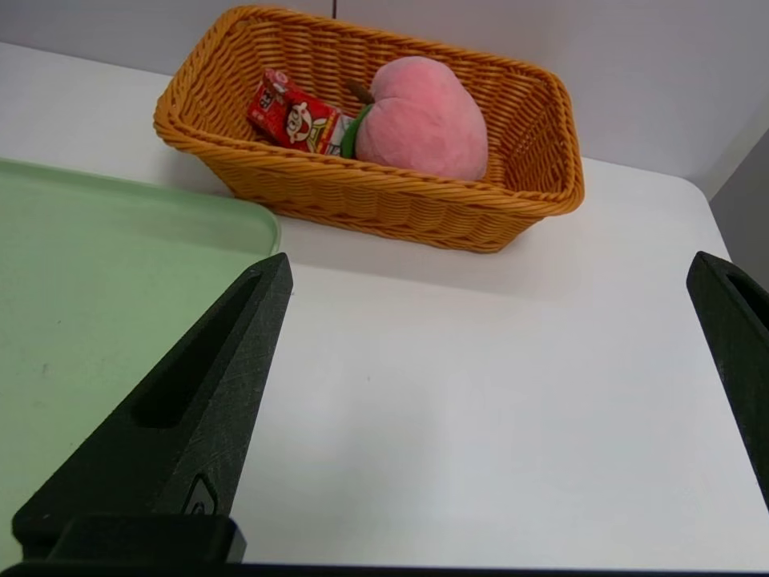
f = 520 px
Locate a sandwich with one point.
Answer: I don't see the sandwich anywhere in the frame.
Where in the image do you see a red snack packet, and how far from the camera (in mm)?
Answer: [293, 123], 406 mm
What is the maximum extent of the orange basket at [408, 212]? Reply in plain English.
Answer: I'd guess 294 mm.
